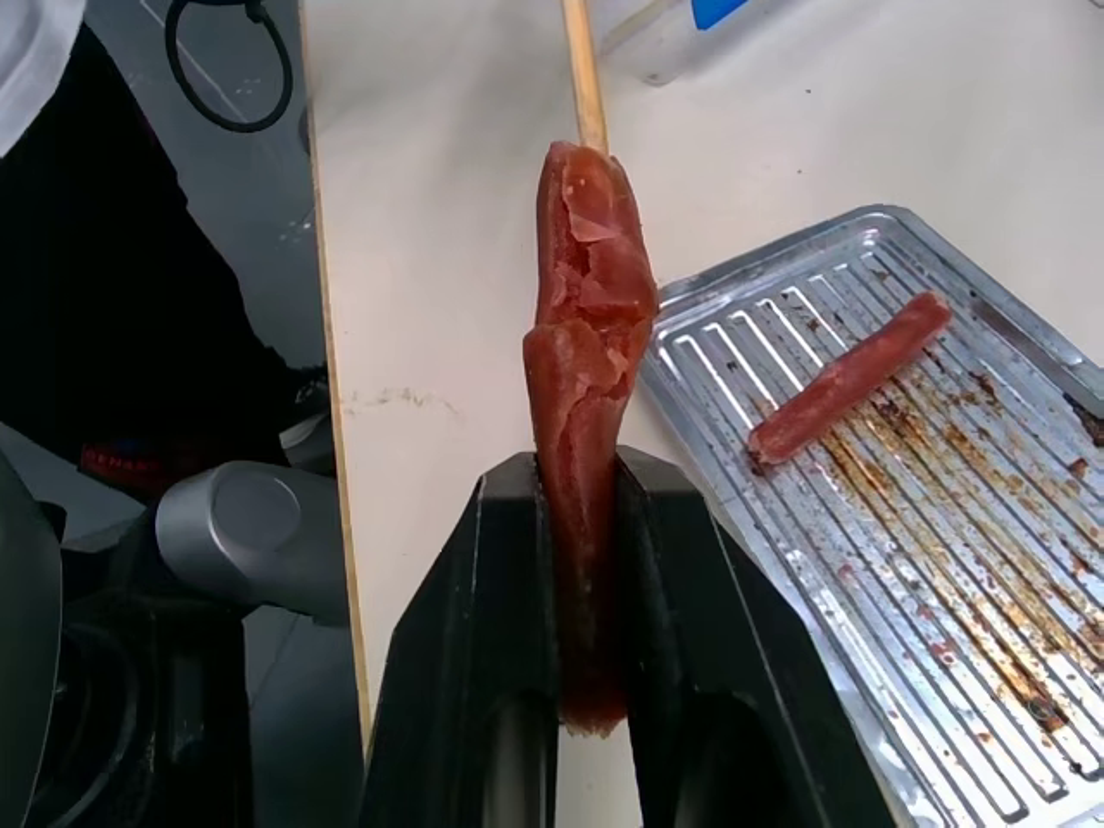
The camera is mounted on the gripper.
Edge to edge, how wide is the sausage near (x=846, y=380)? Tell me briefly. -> roughly 1.7 cm
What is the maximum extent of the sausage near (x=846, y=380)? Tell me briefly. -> Around 9.0 cm long.
